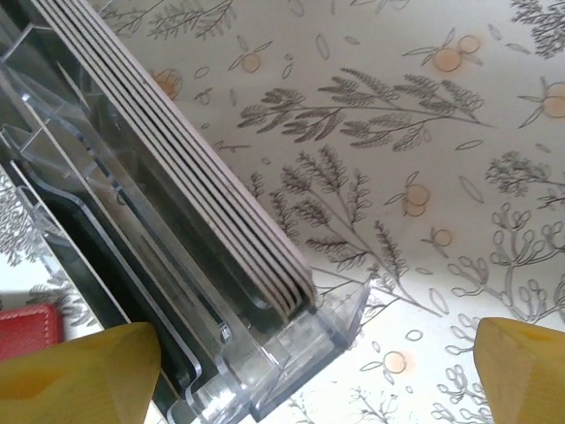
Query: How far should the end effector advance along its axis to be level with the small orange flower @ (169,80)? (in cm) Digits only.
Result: 12.6
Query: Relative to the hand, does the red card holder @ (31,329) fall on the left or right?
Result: left
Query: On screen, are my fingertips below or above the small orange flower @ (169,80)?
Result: Below.
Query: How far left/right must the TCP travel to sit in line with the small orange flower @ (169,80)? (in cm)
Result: 7.2 to the left
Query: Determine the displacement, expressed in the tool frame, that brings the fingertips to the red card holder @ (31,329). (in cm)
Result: 13.4 to the left, 6.1 down, 6.5 forward
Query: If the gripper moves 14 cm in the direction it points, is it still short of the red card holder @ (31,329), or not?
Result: No.
